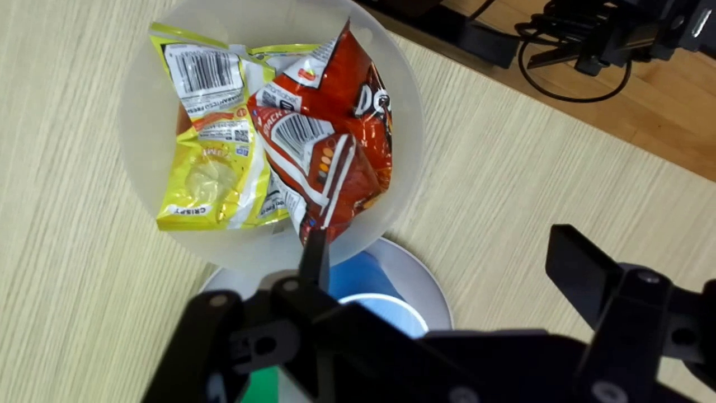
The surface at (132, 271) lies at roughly 37.3 cm from the camera.
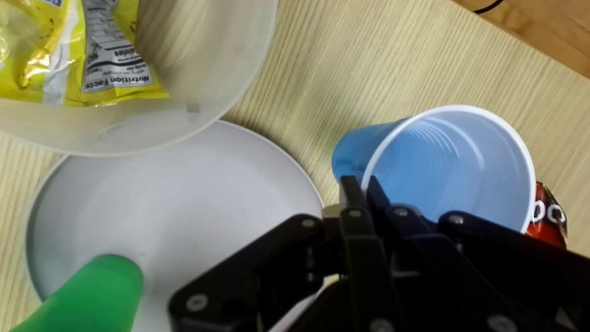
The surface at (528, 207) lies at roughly 16.6 cm from the camera.
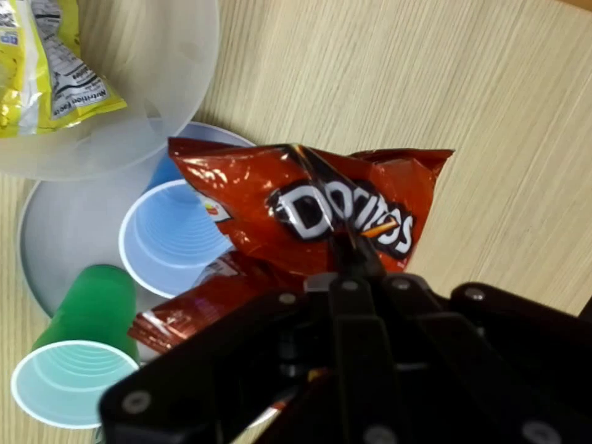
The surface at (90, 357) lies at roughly 38.7 cm from the camera.
